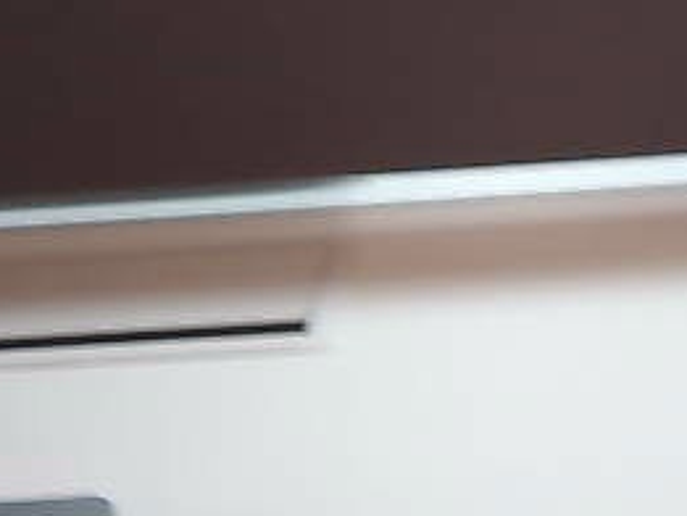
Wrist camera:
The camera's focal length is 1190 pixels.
**Camera distance of the spot at (382, 372)?
a: 50 cm
b: 109 cm**
a: 50 cm

**Is the spot at (372, 122) out past 25 cm from the camera?
a: Yes
b: No**
a: Yes

**Estimate how far from the lens the spot at (375, 485) is.
a: 29 cm
b: 89 cm
c: 43 cm
d: 62 cm**
c: 43 cm

**Depth of the spot at (554, 98) from the viewer?
a: 61 cm
b: 31 cm
c: 16 cm**
a: 61 cm

**Give me the depth of the spot at (488, 456).
a: 20 cm
b: 4 cm
c: 43 cm
d: 9 cm**
c: 43 cm

